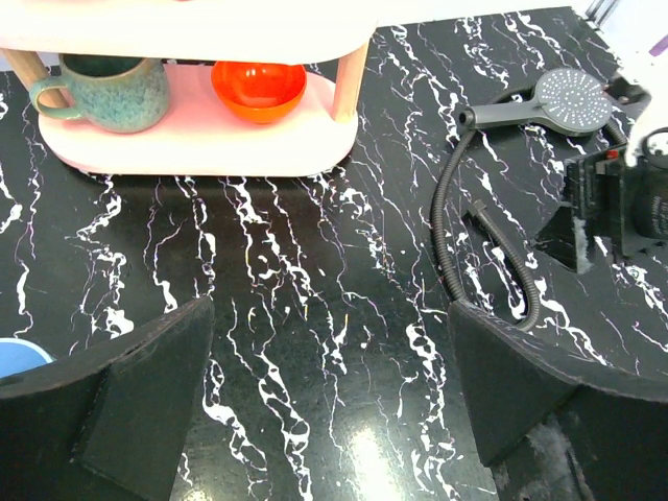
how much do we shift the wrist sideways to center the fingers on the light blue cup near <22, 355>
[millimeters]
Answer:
Approximately 223mm left.
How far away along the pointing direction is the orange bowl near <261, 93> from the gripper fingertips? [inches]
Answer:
15.9in from the fingertips.
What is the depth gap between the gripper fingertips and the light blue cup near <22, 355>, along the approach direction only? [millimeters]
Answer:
About 49mm, forward only.
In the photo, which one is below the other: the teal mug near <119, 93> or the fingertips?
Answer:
In the photo, the fingertips are below the teal mug near <119, 93>.
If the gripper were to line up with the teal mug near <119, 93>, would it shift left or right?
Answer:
That's left.
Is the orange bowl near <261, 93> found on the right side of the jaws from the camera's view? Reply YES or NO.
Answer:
NO.
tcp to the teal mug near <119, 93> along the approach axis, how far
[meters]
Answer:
I'd say 0.327m.
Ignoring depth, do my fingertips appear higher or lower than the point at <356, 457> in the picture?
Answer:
The fingertips are higher in the picture.
